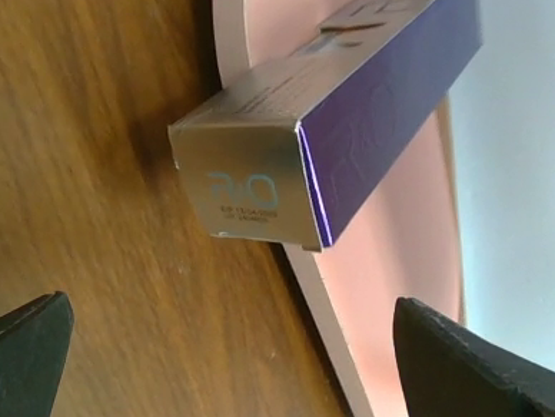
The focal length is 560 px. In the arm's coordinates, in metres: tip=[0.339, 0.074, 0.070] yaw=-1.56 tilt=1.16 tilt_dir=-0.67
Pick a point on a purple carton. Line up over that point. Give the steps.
Purple carton: pixel (352, 119)
Where the gripper would land: (81, 287)
Gap right in the picture ≈ 0.041 m
Gap up in the picture ≈ 0.054 m
Picture right, in the arm's axes = (cos(yaw), sin(yaw)) = (cos(-1.56), sin(-1.56)) = (0.011, -1.000)
Picture up, in the arm's axes = (-sin(yaw), cos(yaw)) = (1.000, 0.011)
Move = gap right × picture right + gap up × picture up = 0.041 × (0.011, -1.000) + 0.054 × (1.000, 0.011) = (0.054, -0.040) m
New position = tip + move = (0.339, 0.074) + (0.054, -0.040) = (0.393, 0.034) m
Distance to move = √(0.054² + (-0.040)²) = 0.067 m
Lined up to begin with (within 0.02 m)? 0.067 ≥ 0.02, so no
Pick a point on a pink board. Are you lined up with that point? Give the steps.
Pink board: pixel (409, 241)
Where the gripper would land: (81, 287)
Gap right in the picture ≈ 0.224 m
Gap up in the picture ≈ 0.002 m
Picture right, in the arm's axes = (cos(yaw), sin(yaw)) = (cos(-1.56), sin(-1.56)) = (0.011, -1.000)
Picture up, in the arm's axes = (-sin(yaw), cos(yaw)) = (1.000, 0.011)
Move = gap right × picture right + gap up × picture up = 0.224 × (0.011, -1.000) + 0.002 × (1.000, 0.011) = (0.004, -0.224) m
New position = tip + move = (0.339, 0.074) + (0.004, -0.224) = (0.343, -0.150) m
Distance to move = √(0.004² + (-0.224)²) = 0.224 m
Lined up (within 0.02 m)? 0.224 ≥ 0.02, so no
